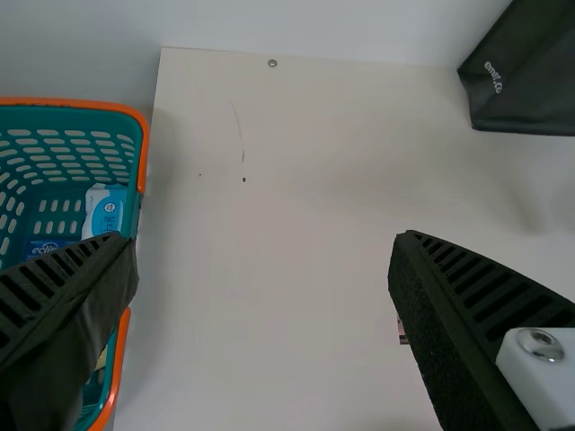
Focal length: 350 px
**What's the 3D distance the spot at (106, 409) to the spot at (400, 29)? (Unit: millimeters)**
594

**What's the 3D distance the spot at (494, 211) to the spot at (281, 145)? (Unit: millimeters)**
318

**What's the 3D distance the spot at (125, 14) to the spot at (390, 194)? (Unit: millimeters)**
444

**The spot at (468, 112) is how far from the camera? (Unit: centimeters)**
56.1

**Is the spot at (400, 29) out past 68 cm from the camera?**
nope

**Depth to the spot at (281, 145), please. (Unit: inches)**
19.5

